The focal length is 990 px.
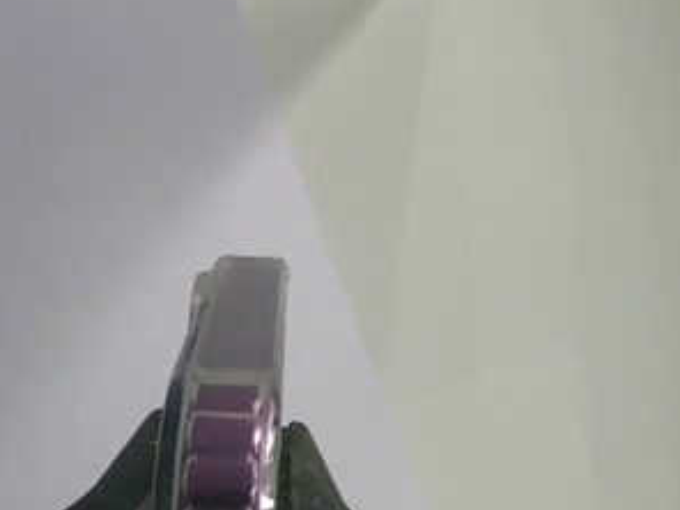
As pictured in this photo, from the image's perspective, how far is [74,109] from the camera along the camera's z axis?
0.87 meters

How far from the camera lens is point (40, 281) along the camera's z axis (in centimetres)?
81.2

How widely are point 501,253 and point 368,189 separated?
0.568 ft

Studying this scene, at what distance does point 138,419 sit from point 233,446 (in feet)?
2.48

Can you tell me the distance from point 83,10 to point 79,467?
0.41m

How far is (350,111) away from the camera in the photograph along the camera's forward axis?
41.52 inches

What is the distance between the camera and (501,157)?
113.4 cm

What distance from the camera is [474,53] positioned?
1151 mm

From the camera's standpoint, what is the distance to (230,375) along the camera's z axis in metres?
0.10

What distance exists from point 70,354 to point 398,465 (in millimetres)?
337

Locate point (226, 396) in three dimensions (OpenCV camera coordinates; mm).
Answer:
(-12, 14, 98)

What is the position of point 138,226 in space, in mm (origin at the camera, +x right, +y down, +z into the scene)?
(-178, -24, 869)

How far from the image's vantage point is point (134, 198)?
2.868 ft

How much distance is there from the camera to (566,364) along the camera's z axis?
110.9cm

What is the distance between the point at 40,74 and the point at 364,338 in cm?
39.9

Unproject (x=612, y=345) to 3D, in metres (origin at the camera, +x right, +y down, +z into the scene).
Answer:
(0.307, 0.105, 1.147)

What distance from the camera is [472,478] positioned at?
1010 millimetres

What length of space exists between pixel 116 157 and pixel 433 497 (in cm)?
44.9
